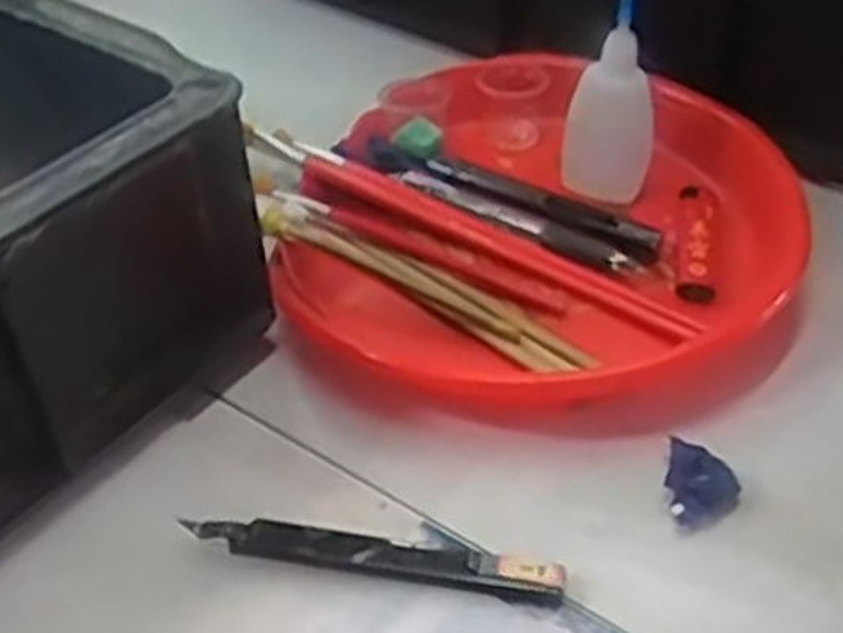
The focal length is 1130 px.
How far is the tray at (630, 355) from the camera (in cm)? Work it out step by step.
Opposite edges: (272, 251), (812, 251)
Physical size ≈ 25.8 cm
Size in the image = 812 − 272 = 540 px
Depth = focal length × physical size ÷ size in the image = 1130 × 25.8 ÷ 540 = 54.0 cm
